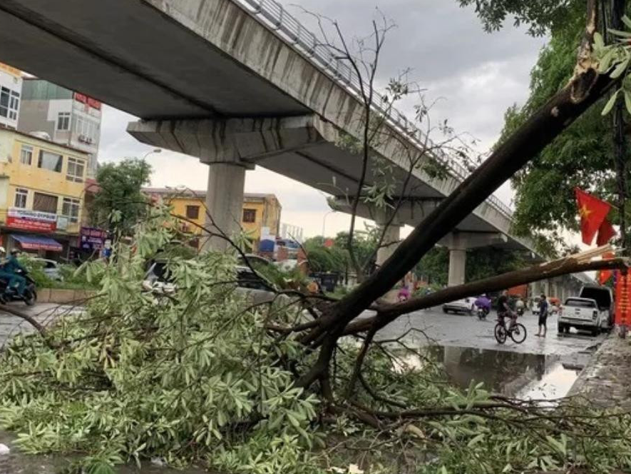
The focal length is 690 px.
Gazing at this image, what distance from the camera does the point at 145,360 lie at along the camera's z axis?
6.48 meters

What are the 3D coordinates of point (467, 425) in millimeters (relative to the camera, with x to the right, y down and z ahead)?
(1262, 1561, 5733)

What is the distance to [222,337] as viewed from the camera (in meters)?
5.72

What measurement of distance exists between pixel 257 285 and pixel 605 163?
10052 millimetres

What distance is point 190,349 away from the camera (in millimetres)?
5515

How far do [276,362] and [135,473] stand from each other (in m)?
1.58

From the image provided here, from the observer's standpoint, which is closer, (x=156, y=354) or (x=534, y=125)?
(x=534, y=125)

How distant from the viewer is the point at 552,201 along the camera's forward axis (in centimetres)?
1543

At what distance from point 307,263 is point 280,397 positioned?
2537mm

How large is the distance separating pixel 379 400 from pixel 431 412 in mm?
710

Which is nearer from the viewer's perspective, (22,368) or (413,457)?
(413,457)

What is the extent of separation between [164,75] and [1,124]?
102 feet

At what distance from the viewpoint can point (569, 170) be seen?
15.2m

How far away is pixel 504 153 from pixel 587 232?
24.5ft

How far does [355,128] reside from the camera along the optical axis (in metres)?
22.5

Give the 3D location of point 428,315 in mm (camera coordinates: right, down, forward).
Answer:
(5704, 3927, 34737)

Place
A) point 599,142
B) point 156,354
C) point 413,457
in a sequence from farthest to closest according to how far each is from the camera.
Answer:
point 599,142 > point 156,354 > point 413,457

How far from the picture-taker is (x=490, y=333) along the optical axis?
25595 millimetres

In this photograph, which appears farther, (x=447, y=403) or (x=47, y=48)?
(x=47, y=48)

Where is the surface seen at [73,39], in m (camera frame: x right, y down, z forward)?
(-5.32, -4.34, 15.37)

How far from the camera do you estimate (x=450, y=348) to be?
1753 centimetres

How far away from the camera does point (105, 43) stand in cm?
1551

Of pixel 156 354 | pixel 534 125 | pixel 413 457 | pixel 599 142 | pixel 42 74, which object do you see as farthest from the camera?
pixel 42 74
